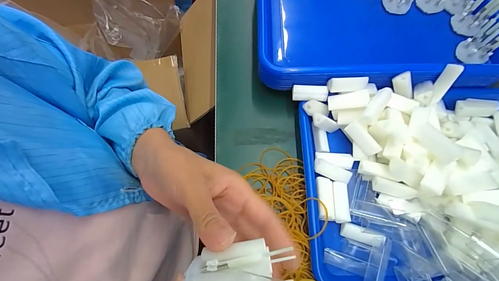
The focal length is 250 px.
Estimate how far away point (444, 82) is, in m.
0.303
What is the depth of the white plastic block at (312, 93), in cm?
32.5
